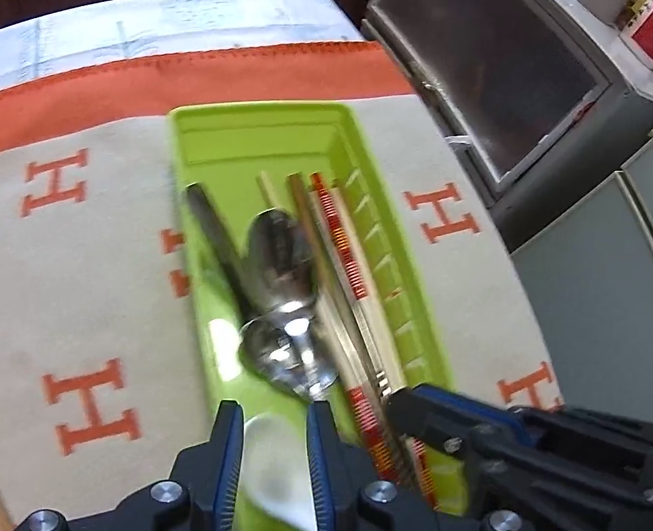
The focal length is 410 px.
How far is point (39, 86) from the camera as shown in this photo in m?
0.249

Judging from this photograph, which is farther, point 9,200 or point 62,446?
point 9,200

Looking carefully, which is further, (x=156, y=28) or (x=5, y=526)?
(x=156, y=28)

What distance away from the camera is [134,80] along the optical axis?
0.897 feet

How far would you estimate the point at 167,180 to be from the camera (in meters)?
0.244

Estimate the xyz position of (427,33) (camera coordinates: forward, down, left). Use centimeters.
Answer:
(71.3, -45.9, -21.1)

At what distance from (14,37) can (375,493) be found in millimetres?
466

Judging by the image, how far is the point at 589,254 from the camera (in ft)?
1.744

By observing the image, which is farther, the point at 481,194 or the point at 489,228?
the point at 481,194

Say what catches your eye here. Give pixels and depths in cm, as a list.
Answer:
- tray (259,123): 24.5 cm

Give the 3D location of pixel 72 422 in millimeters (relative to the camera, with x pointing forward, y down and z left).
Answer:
(169, 78, 127)

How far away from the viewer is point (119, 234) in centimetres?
22.0

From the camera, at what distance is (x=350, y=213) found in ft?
0.859

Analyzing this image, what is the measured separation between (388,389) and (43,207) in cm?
23.2

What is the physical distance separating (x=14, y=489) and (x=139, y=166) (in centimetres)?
20.9

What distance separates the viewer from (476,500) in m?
0.091

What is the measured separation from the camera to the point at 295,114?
249 mm

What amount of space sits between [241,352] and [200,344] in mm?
23
